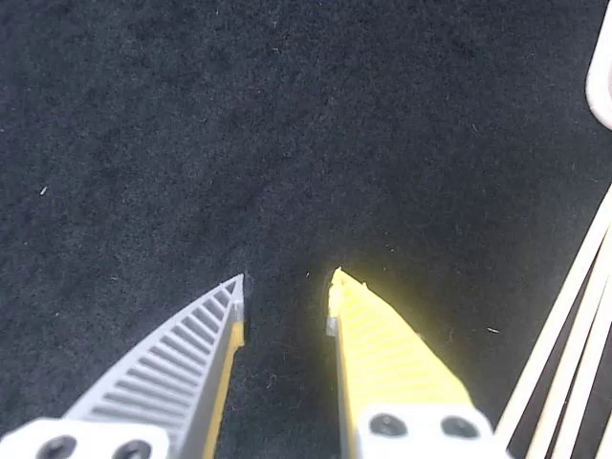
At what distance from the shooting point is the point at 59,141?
156 millimetres

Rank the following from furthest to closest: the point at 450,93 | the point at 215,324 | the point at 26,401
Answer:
the point at 450,93 → the point at 26,401 → the point at 215,324

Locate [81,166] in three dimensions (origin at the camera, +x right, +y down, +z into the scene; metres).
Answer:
(-0.076, -0.020, 0.156)

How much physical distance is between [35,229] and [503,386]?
0.179 meters

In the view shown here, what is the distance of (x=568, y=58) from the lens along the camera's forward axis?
0.182 meters

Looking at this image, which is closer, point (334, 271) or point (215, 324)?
point (215, 324)

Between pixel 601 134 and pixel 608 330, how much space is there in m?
0.079

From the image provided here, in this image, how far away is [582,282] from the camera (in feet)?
0.566

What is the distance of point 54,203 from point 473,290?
0.157 m

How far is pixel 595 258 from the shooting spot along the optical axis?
0.572 ft

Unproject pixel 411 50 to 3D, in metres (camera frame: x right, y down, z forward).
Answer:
(0.047, -0.070, 0.175)

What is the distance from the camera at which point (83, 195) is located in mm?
155

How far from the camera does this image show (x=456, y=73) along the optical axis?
6.94 inches

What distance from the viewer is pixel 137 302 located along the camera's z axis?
0.502 ft

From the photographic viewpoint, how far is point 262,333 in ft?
0.514

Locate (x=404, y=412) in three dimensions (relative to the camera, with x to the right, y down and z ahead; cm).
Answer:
(2.0, 3.4, 7.8)

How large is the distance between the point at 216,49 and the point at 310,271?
91 millimetres

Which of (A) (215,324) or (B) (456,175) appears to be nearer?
(A) (215,324)

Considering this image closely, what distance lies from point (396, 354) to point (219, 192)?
3.53 inches

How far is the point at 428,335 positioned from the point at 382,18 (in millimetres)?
126

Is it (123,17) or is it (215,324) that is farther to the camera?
(123,17)

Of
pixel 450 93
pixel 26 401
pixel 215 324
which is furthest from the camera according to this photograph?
pixel 450 93

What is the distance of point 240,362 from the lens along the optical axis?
0.155m
